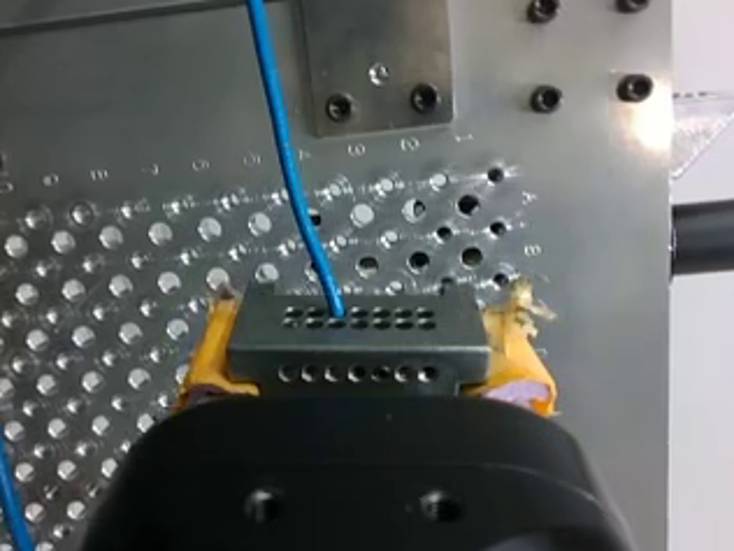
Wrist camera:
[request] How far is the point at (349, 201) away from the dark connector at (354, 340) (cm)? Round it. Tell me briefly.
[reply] The Euclidean distance from the point at (349, 201) to the dark connector at (354, 340) measures 16 cm.
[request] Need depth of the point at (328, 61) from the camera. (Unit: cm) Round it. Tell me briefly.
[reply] The camera is separated from the point at (328, 61) by 25 cm.
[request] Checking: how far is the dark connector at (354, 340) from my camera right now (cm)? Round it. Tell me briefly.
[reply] The distance from the camera to the dark connector at (354, 340) is 11 cm.
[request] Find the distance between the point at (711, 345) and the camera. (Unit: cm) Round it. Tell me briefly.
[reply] The estimated depth of the point at (711, 345) from the camera is 30 cm.
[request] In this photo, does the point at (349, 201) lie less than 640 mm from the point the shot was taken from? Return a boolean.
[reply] true
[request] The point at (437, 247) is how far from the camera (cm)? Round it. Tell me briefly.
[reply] The camera sees the point at (437, 247) at a depth of 27 cm.
